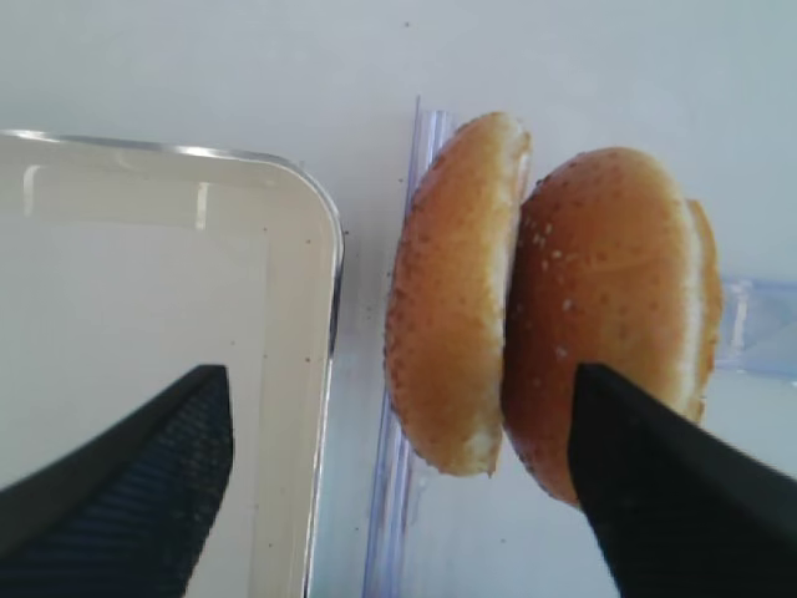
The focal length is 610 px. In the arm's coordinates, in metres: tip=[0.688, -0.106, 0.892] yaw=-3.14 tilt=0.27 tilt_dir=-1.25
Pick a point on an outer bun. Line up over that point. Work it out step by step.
Outer bun: at (610, 312)
Spot straight below the gripper: (404, 386)
Offset right in the picture ~ 0.042 m
Offset up in the picture ~ 0.019 m
Picture right, in the arm's axes = (cos(yaw), sin(yaw)) = (cos(-3.14), sin(-3.14)) = (-1.000, -0.002)
Picture up, in the arm's axes = (-sin(yaw), cos(yaw)) = (0.002, -1.000)
Move = offset right * picture right + offset up * picture up = 0.042 * (-1.000, -0.002) + 0.019 * (0.002, -1.000) = (-0.042, -0.019) m
Target = tip + move = (0.688, -0.106) + (-0.042, -0.019) = (0.646, -0.125) m
Length of the move = sqrt((-0.042)**2 + (-0.019)**2) = 0.046 m
Lined up before moving (within 0.02 m)? 0.046 >= 0.02, so no
